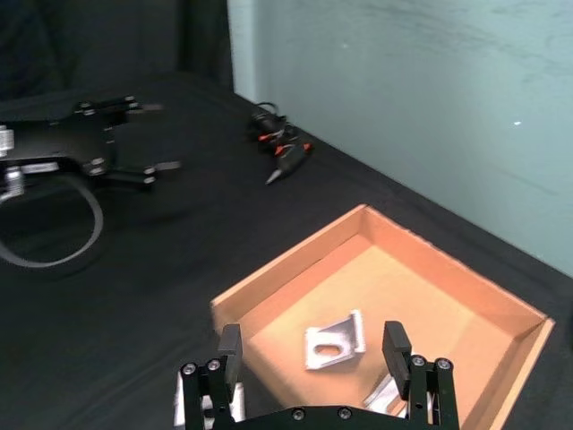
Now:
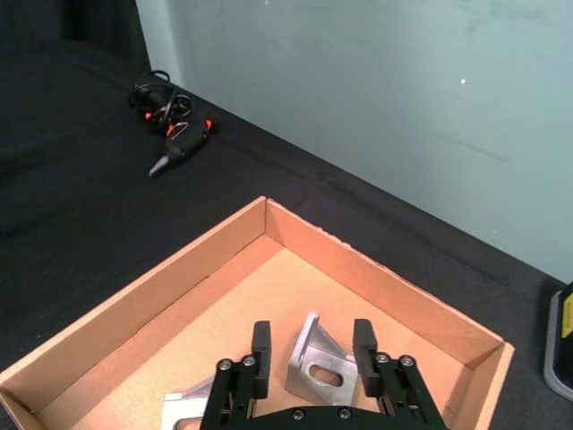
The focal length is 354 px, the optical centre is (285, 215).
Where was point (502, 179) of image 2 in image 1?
[549, 210]
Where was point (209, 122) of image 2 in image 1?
[306, 145]
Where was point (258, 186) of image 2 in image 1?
[349, 198]
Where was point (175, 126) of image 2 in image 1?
[283, 147]
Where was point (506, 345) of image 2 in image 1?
[547, 321]
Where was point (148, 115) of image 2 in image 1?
[262, 137]
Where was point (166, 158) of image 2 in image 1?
[278, 171]
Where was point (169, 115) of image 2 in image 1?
[280, 138]
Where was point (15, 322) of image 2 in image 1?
[194, 275]
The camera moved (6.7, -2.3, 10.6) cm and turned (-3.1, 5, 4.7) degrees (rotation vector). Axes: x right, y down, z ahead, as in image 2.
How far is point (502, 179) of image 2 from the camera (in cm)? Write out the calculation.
Same point in image 1: (549, 210)
Lens distortion: small
Corrected for the turn = (549, 210) rotated by (3.1, -5, -4.7) degrees = (503, 172)
Disparity in y = 172 - 179 = -7 px, too small to triangulate
Estimated depth ≈ 54.8 cm
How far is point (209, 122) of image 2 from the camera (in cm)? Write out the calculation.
Same point in image 1: (306, 145)
Lens distortion: small
Corrected for the turn = (306, 145) rotated by (3.1, -5, -4.7) degrees = (269, 125)
Disparity in x = 269 - 209 = 60 px
Pixels from centre = 269 - 285 = -16 px
Depth = (focal length * move right - pixels from centre * move ahead) / disparity = (354 * 6.7 - (-16) * 10.6) / 60 = (2371.8 - (-169.6)) / 60 = 2541.4 / 60 = 42.4 cm
